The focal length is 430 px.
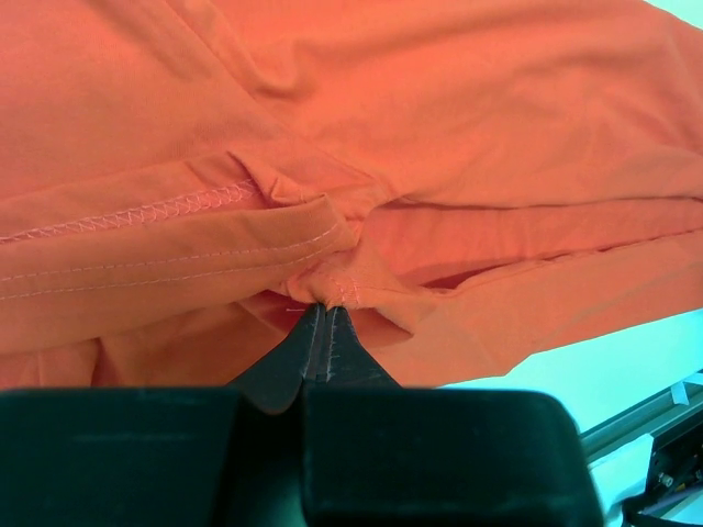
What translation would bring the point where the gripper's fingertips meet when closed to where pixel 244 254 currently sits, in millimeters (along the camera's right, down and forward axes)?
(-32, -22, 14)

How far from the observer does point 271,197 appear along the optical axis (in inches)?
6.63

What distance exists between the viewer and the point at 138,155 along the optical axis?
15.6cm

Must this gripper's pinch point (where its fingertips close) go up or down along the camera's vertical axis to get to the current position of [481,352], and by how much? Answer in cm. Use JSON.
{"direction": "down", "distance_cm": 3.2}

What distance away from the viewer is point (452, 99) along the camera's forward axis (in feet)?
0.684

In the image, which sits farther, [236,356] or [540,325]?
[540,325]

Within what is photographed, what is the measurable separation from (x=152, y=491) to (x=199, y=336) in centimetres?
16.1

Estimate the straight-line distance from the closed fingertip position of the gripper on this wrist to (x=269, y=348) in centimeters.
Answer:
5.8

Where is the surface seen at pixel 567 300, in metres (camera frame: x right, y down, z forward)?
(0.143, 0.021, 0.273)

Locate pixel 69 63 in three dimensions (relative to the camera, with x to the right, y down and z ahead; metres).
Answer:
(-0.091, -0.068, 0.141)

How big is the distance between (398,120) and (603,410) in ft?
1.000

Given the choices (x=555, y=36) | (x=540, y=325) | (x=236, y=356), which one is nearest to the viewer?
(x=236, y=356)

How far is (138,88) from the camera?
151 mm

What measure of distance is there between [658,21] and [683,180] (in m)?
0.108

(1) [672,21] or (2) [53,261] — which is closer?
(2) [53,261]

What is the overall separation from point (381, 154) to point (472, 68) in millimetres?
66

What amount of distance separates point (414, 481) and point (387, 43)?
7.79 inches

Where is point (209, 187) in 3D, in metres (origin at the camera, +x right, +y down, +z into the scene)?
(-0.051, -0.031, 0.166)

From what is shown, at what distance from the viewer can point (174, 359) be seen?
0.180 m

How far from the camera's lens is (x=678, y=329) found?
0.376 metres

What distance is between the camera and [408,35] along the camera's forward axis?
193 millimetres

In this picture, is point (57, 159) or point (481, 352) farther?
point (481, 352)

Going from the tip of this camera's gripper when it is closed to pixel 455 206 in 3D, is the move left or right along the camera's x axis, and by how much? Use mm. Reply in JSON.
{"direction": "right", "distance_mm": 65}

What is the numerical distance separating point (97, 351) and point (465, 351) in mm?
181

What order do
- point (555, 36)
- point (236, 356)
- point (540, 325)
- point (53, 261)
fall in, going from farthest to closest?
point (540, 325) > point (555, 36) > point (236, 356) > point (53, 261)

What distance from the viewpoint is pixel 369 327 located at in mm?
214

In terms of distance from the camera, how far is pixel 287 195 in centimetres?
17.1
